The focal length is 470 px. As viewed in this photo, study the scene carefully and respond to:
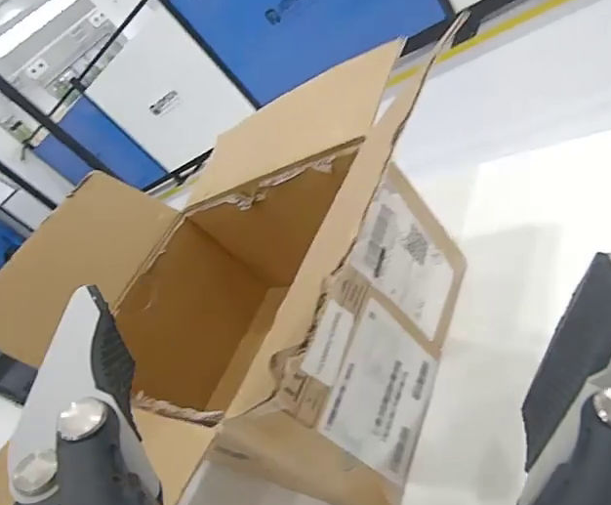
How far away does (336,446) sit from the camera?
0.299 metres

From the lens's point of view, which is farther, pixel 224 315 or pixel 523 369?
pixel 224 315

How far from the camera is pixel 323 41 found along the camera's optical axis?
8.841 feet

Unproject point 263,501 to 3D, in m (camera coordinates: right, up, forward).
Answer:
(-0.037, -0.219, 0.424)

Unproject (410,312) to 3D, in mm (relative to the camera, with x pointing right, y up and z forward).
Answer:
(79, -50, 360)

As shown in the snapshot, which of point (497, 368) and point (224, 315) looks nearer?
point (497, 368)

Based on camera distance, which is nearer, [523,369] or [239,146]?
[523,369]

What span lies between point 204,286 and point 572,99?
1341 mm

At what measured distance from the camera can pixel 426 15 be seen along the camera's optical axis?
7.628ft

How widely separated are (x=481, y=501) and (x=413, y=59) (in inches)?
100.58

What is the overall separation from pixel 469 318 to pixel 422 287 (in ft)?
0.175

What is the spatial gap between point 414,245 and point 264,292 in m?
0.316

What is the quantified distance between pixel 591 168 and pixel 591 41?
1.494 meters

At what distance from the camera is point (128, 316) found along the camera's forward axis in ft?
1.806

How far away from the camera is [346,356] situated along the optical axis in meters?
0.311

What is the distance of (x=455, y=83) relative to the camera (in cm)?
200.4

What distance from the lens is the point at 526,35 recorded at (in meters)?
1.843

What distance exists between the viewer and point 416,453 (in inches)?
13.70

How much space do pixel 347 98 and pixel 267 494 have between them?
35.6cm

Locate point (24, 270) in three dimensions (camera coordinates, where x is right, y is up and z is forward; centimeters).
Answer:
(-30.0, -2.2, 54.2)

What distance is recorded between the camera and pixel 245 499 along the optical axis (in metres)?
0.440
